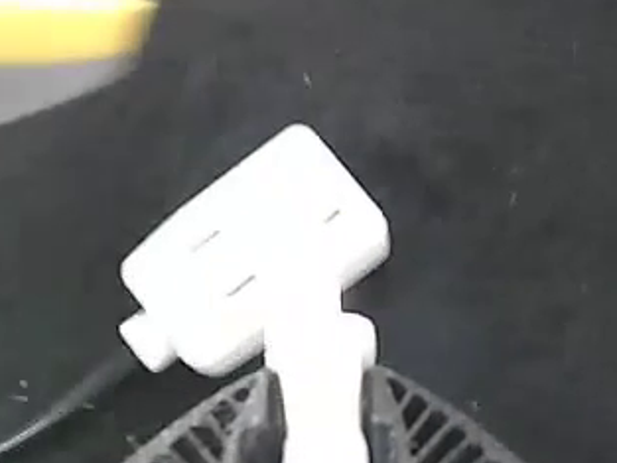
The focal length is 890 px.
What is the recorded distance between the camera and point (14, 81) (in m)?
0.112

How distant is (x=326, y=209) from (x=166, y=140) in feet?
0.159

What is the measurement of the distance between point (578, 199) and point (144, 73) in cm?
10.3

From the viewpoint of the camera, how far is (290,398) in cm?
12.6

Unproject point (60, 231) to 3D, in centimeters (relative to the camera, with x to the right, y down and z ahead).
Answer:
(-5.5, 0.0, 20.5)

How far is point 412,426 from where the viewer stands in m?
0.116

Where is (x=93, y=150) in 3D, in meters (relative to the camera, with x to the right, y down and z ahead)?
(-0.048, -0.018, 0.210)

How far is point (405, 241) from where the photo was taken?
19.7 centimetres

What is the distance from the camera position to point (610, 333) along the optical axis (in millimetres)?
186

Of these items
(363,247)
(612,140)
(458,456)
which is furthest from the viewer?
(612,140)

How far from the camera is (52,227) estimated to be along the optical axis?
206mm

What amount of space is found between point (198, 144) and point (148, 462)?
0.111 meters

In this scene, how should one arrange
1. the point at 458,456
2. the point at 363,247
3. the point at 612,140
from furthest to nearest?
the point at 612,140, the point at 363,247, the point at 458,456

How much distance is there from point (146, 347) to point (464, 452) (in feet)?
0.303

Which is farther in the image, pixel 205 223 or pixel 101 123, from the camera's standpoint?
pixel 101 123

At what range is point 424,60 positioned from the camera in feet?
0.684

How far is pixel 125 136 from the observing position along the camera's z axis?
8.27 inches

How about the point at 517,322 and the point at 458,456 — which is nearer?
the point at 458,456

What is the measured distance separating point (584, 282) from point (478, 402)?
0.035m

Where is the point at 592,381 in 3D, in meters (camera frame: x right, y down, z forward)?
(0.060, 0.032, 0.184)

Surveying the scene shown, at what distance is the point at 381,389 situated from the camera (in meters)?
0.125

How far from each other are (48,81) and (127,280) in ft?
0.246
